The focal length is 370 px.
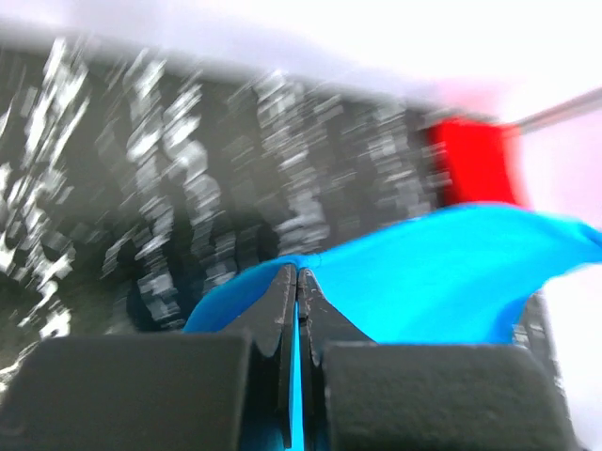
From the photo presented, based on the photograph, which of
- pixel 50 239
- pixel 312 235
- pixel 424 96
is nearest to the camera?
pixel 50 239

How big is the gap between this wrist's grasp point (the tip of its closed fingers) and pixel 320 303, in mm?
47

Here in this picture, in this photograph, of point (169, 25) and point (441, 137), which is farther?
point (441, 137)

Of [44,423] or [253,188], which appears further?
[253,188]

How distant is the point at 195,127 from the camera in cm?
38.9

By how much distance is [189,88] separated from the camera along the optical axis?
39.2cm

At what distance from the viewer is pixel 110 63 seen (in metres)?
0.350

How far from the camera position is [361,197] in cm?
51.1

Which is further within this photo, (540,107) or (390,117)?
(540,107)

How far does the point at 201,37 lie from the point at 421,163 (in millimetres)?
387

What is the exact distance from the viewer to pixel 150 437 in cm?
2.9

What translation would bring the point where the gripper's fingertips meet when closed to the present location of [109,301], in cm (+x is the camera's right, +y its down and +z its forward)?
(-16.6, 4.4, 16.8)

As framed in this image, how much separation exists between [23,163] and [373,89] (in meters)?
0.457

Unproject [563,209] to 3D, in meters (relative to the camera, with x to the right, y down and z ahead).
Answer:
(0.566, -0.041, 0.785)

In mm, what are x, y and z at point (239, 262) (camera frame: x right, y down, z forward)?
(-67, 36, 393)

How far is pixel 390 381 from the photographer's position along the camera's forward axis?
3.1cm

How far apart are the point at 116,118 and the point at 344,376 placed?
378 mm

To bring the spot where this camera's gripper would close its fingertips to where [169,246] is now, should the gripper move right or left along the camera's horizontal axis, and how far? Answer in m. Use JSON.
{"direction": "left", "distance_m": 0.126}

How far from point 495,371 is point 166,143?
1.257 feet

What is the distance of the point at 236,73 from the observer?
0.429m

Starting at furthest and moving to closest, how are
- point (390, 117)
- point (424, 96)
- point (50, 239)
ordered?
1. point (424, 96)
2. point (390, 117)
3. point (50, 239)

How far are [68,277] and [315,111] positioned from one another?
1.133 ft

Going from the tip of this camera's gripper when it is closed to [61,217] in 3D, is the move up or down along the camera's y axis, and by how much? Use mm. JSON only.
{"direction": "up", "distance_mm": 29}

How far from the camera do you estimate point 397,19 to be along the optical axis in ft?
1.283

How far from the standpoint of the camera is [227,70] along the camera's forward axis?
422mm

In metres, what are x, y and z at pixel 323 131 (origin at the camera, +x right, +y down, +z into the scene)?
(0.028, -0.131, 0.490)

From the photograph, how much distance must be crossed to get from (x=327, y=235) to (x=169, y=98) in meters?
0.240
